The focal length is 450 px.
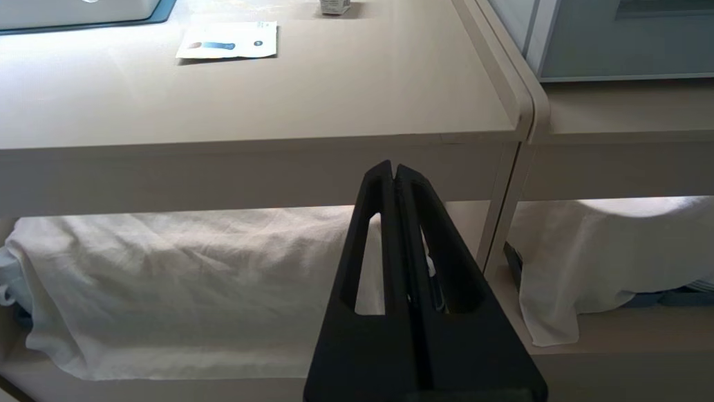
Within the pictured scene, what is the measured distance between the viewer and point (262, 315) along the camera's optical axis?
792 mm

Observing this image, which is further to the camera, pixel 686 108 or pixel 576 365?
pixel 576 365

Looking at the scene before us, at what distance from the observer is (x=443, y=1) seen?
678mm

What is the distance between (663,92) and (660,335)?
54.7cm

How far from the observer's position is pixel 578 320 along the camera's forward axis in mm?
833

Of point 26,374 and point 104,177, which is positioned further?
point 26,374

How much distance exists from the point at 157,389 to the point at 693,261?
996 mm

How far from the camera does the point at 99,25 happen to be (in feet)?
2.119

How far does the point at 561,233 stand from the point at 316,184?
1.624 feet

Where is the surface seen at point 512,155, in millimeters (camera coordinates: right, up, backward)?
(163, 48, -469)

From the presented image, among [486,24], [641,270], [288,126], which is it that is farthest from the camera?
[641,270]

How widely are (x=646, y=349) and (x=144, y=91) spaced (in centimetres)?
91.2

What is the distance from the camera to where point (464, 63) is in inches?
21.11

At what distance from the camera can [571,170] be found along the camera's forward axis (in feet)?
1.575

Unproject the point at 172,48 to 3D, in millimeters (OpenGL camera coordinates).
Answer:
(-245, 203, -589)

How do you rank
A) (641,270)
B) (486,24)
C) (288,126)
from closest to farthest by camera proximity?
(288,126) → (486,24) → (641,270)

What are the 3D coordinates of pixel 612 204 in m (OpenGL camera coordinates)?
(0.406, -0.005, -0.710)

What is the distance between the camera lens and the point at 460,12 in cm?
63.7

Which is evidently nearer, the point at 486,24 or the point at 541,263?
the point at 486,24

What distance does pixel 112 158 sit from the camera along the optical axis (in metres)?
0.450

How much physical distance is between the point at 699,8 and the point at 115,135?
23.32 inches

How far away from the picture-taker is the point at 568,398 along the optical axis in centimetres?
95.1

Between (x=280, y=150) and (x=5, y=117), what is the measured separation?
1.016ft
